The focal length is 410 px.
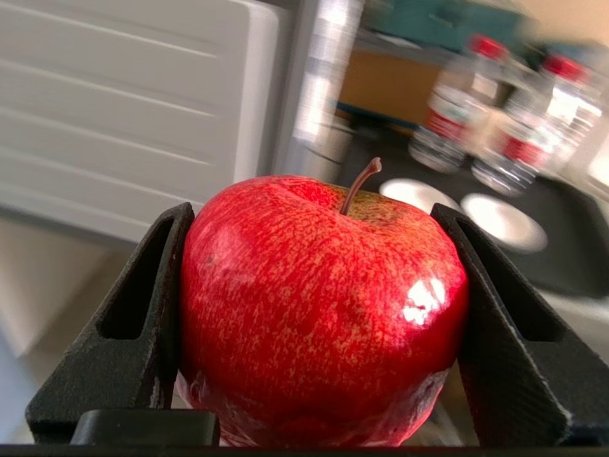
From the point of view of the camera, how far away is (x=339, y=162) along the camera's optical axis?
0.699 meters

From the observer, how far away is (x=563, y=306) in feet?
1.763

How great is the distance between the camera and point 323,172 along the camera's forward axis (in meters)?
0.677

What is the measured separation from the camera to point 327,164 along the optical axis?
2.268ft

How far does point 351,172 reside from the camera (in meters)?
0.681

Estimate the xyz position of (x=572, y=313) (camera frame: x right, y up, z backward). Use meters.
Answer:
(0.339, -0.108, -0.534)

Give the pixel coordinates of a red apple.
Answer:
[321, 304]

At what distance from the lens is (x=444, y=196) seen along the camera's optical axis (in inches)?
26.24

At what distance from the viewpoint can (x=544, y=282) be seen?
565 millimetres

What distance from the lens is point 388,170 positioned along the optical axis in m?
0.700
